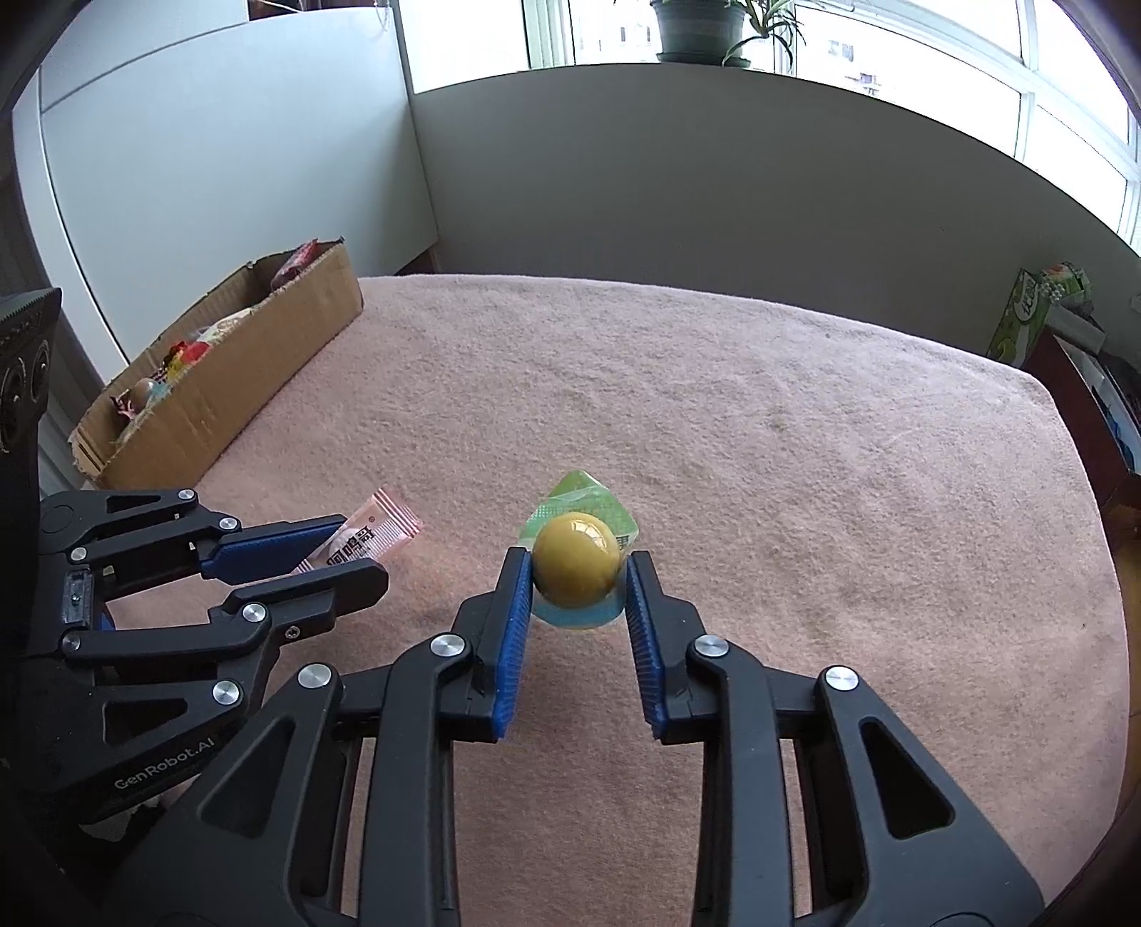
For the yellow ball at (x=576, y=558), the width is 24 mm.
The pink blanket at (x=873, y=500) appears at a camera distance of 161 mm.
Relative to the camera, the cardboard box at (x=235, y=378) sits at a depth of 214 mm.
